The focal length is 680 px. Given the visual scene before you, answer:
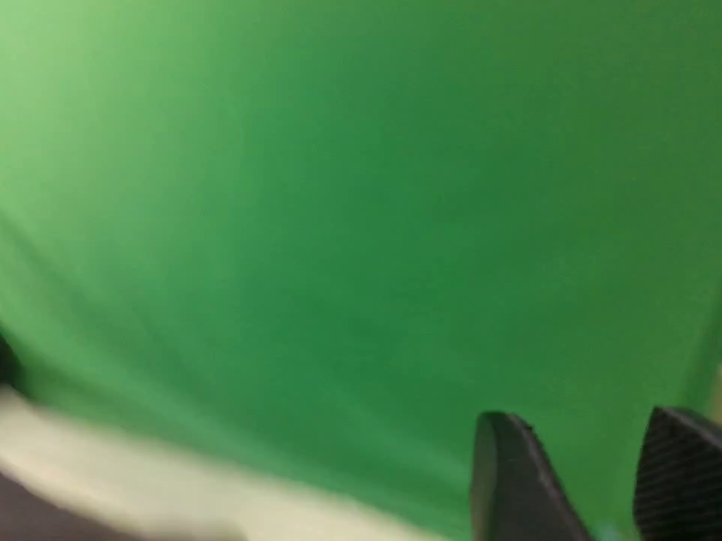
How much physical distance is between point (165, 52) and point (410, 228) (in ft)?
0.812

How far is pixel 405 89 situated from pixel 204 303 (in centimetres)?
24.4

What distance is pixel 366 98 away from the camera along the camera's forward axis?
0.532 m

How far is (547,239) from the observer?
1.755 feet

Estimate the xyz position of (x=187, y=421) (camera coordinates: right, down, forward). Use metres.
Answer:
(-0.154, 0.134, 0.597)

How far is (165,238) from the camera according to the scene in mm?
572

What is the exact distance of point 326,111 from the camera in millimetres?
538

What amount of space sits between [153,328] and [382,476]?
23.6cm

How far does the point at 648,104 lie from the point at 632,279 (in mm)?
128

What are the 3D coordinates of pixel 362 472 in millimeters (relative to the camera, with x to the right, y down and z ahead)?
(1, 173, 584)

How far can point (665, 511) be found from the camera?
0.383 ft

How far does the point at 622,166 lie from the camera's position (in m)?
0.514

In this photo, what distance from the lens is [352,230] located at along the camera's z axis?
0.550 m

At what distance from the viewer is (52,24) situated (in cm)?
57.0

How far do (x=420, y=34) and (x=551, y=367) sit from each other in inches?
10.98

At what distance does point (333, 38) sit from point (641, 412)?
380mm

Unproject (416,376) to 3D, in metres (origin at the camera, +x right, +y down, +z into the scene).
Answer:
(0.046, 0.089, 0.569)

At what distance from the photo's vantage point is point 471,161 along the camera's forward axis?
52.8 cm
